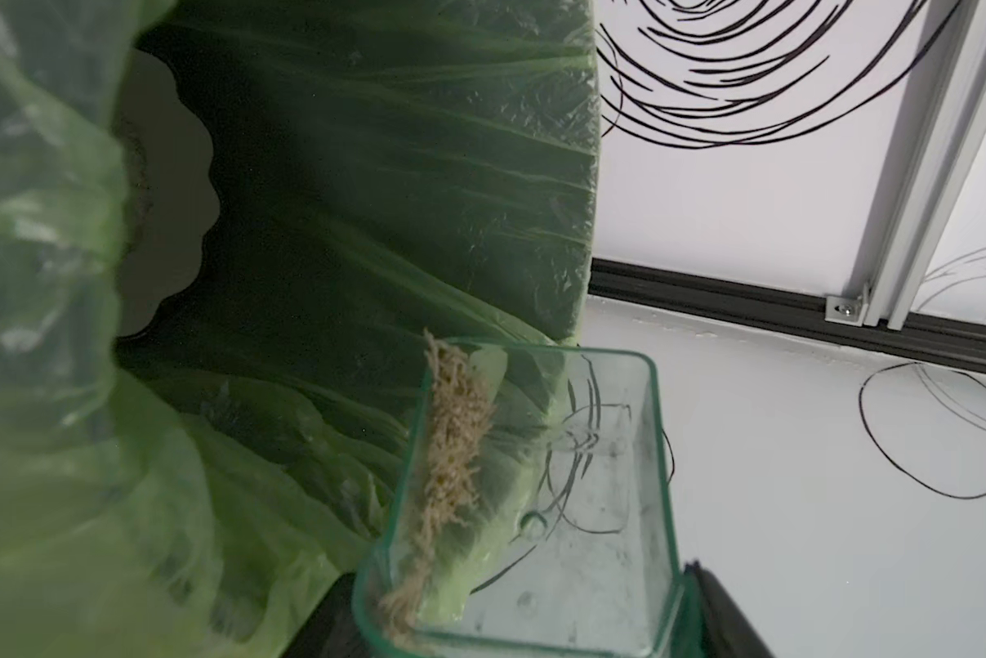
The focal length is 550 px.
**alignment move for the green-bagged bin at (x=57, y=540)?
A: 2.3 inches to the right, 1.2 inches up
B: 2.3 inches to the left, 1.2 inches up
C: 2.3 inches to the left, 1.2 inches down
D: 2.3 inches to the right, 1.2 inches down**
B

